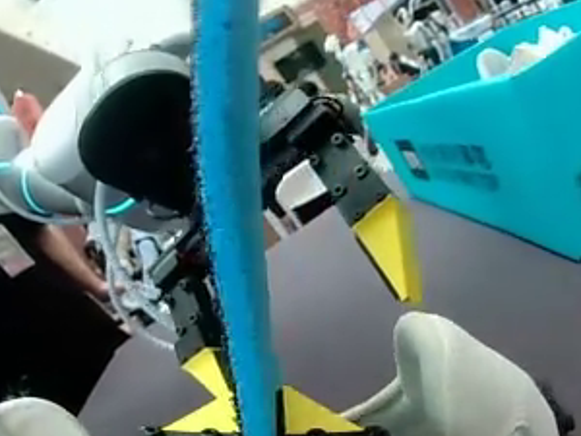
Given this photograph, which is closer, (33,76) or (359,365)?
(359,365)

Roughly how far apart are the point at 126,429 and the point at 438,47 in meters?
5.035

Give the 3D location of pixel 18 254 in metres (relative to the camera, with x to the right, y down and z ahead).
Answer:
(-0.615, 0.077, 0.774)

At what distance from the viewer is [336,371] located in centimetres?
32.0

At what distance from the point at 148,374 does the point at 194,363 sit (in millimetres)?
454

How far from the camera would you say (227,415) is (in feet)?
0.308

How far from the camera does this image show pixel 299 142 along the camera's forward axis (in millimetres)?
185

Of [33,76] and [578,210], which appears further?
[33,76]

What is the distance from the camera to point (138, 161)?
7.35 inches

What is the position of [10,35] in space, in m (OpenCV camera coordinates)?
(-3.987, -2.731, 4.462)

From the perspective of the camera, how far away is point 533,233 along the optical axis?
0.957ft

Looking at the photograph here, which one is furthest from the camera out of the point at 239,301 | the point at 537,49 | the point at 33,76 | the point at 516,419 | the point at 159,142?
the point at 33,76

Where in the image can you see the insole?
(233, 113)

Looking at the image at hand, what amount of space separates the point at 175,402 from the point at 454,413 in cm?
41.8

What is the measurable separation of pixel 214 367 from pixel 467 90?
24.9 cm

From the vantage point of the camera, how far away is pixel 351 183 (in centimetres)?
16.6

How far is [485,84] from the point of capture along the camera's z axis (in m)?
0.245

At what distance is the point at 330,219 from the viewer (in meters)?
0.748
